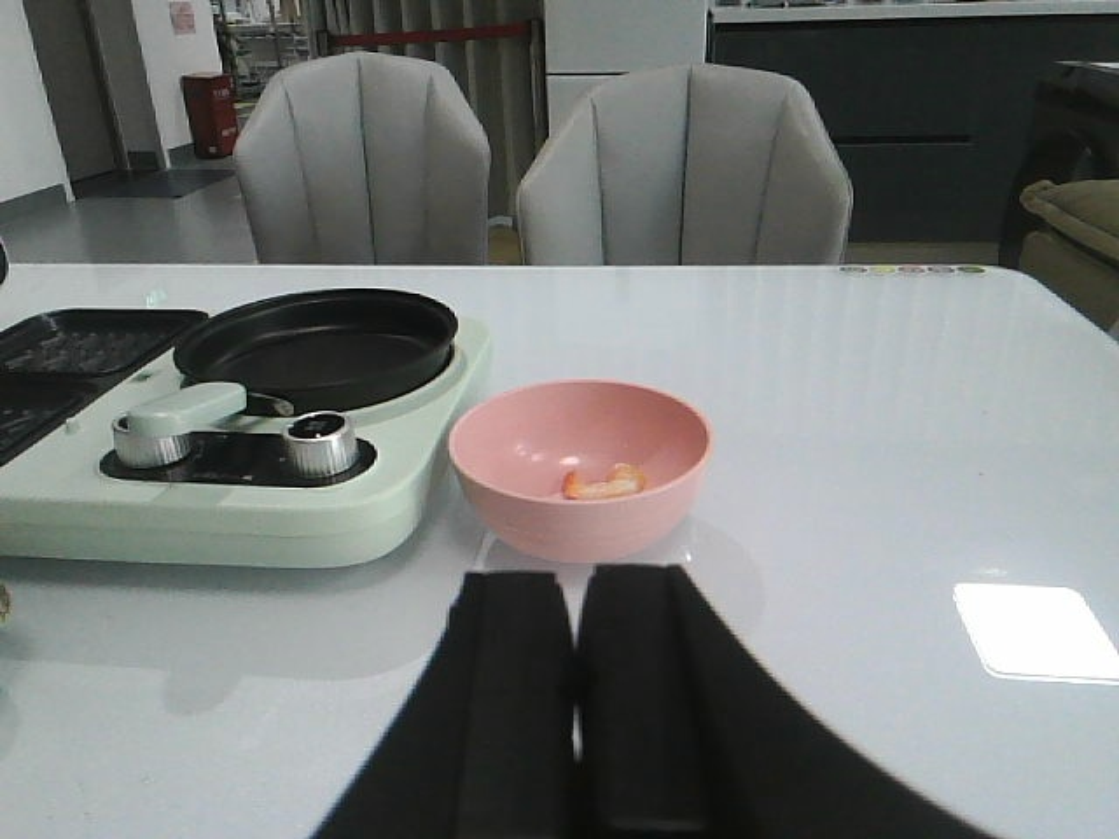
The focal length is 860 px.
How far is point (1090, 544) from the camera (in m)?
0.43
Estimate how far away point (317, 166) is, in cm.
172.0
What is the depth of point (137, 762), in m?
0.33
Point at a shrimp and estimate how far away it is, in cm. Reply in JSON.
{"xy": [623, 479], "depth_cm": 45.2}
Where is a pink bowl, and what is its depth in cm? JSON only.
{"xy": [514, 444], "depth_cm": 47.1}
